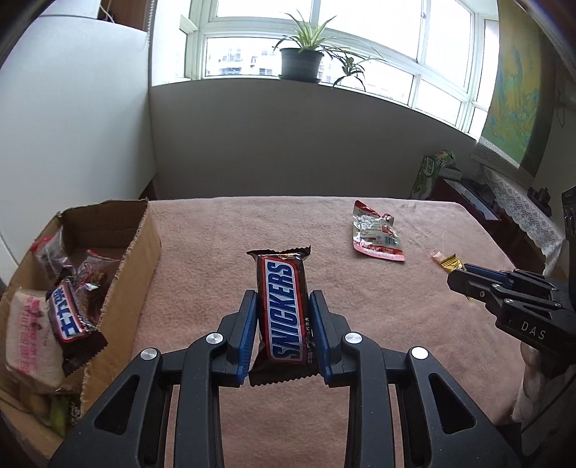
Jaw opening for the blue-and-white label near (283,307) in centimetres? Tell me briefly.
Around 1.7 cm, I'd say.
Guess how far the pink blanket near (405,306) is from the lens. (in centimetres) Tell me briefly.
About 20.9 cm from the camera.
